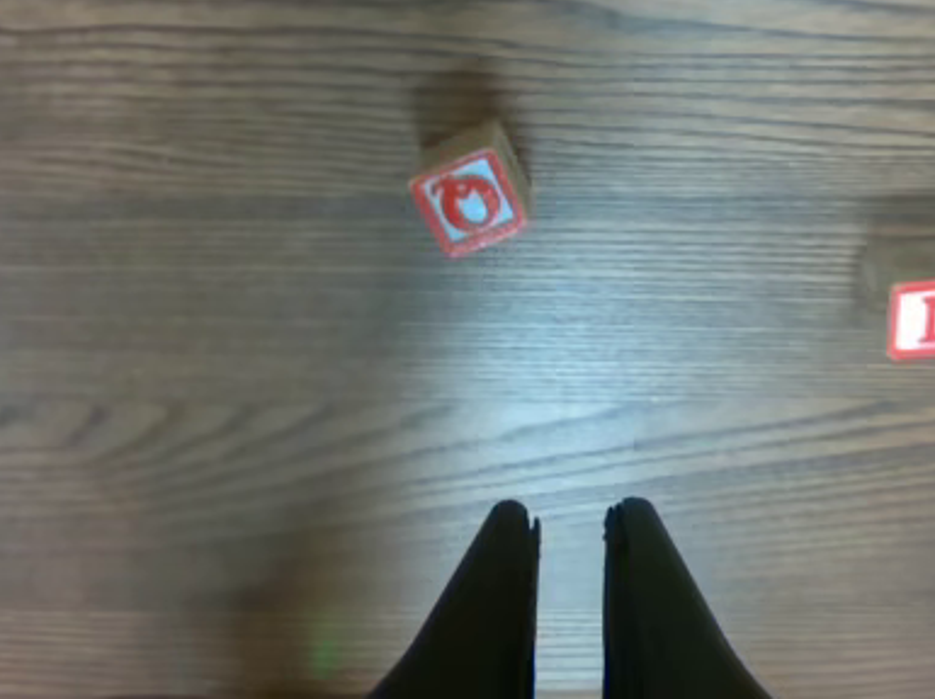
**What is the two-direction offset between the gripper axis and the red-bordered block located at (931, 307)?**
Go 12.7 centimeters to the right and 5.9 centimeters down.

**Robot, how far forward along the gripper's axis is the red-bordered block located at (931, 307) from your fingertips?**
About 16.4 centimeters, forward only.

